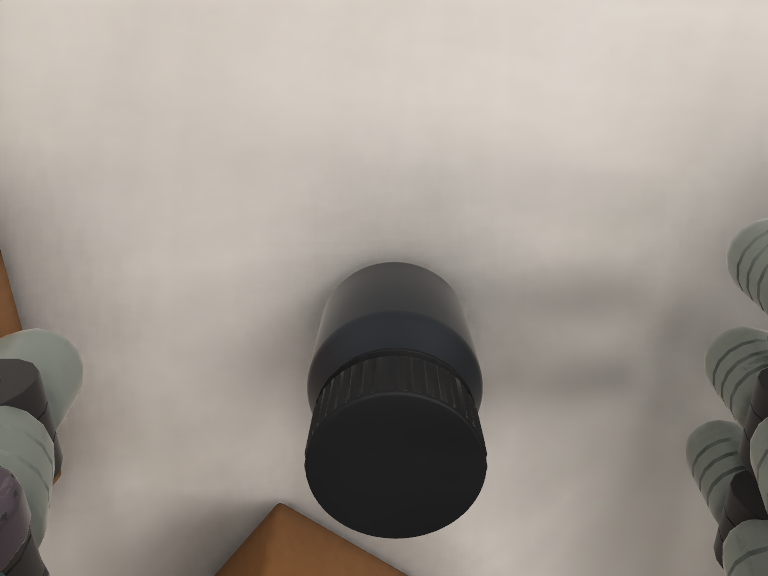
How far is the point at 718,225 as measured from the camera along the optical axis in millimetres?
234

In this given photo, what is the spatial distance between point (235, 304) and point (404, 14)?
0.423 ft

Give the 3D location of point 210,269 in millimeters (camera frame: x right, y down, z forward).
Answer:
(-70, -7, 243)

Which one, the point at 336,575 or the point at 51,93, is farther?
the point at 336,575

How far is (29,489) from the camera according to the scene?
0.450 feet

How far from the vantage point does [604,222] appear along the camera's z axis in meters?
0.23

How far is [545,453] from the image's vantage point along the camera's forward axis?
0.904 feet

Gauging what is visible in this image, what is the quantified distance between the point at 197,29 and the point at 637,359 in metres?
0.22

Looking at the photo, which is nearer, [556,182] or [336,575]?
[556,182]

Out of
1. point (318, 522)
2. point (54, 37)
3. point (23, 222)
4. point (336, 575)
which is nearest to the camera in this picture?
point (54, 37)

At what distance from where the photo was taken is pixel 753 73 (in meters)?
0.21

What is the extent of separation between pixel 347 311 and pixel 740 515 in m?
0.13

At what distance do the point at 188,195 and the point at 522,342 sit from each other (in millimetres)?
148

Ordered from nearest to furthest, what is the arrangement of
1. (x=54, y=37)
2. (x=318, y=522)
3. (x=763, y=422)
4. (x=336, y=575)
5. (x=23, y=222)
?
(x=763, y=422)
(x=54, y=37)
(x=23, y=222)
(x=336, y=575)
(x=318, y=522)

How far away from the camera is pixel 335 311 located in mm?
213

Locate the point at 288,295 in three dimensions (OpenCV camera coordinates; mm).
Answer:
(-39, 3, 247)

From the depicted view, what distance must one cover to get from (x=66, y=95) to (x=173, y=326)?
9.6 centimetres

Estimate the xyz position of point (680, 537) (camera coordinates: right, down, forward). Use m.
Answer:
(0.145, 0.122, 0.294)

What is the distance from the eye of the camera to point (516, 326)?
0.25m

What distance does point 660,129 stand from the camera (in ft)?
0.72

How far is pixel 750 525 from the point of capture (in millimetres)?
168

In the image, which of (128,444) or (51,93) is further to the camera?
(128,444)

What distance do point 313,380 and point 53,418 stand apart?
0.257ft
